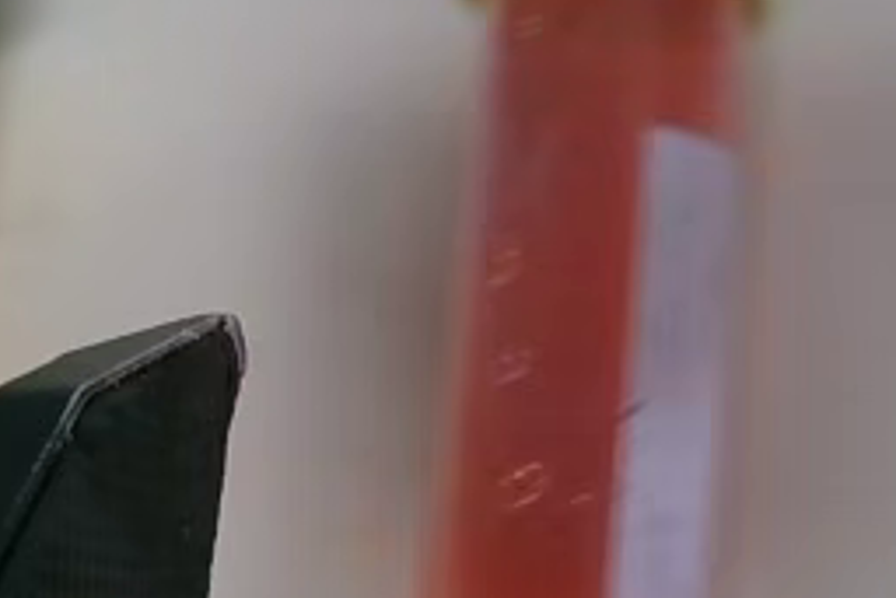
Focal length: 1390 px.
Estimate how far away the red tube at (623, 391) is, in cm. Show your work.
Real size ≈ 2.7 cm
Endpoints: (452, 372), (723, 402)
Size in pixels = sqrt((723 - 452)^2 + (402 - 372)^2) = 273 px
Distance from the camera = focal length * real size / size in pixels = 1390 * 2.7 / 273 = 13.7 cm
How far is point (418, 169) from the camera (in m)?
0.159
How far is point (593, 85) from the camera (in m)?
0.139
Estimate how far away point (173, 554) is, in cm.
8.8
